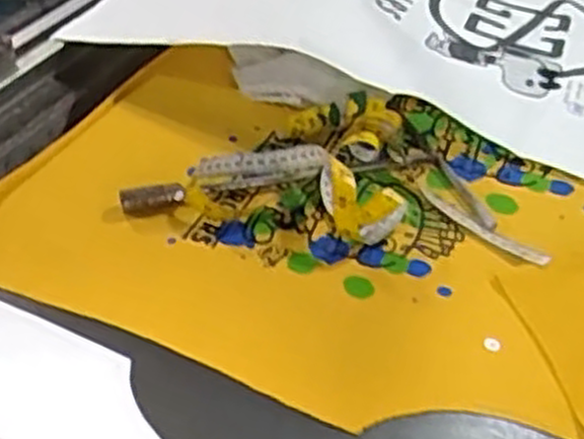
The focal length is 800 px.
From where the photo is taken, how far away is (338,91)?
72.4 cm

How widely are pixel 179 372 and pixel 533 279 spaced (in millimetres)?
272

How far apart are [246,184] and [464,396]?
9.91 inches

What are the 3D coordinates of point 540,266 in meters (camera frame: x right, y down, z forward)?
(0.187, 0.035, 0.610)

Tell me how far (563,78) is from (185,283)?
45.5cm

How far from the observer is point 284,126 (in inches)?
28.10

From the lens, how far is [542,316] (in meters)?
0.58

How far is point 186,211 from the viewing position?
2.060 feet

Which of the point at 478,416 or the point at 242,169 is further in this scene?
the point at 242,169

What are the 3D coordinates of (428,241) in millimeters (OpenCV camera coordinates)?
(106, 17, 630)

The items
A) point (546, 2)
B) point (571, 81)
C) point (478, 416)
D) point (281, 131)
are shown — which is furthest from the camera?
point (546, 2)

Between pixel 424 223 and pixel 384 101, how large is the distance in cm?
12.9

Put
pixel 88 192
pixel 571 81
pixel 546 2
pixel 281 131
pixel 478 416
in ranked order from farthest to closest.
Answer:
pixel 546 2, pixel 571 81, pixel 281 131, pixel 88 192, pixel 478 416

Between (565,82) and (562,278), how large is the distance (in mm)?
277

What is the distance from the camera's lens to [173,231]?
62.6cm

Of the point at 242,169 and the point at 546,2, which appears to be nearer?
the point at 242,169

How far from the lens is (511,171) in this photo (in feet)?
2.32

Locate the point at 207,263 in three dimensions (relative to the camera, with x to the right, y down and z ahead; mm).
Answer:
(-64, 33, 600)

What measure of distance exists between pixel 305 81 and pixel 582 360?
13.57 inches

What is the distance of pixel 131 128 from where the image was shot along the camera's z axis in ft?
2.35

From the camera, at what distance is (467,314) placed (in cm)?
57.6

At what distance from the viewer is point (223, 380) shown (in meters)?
0.52

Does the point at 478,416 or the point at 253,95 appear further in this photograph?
the point at 253,95
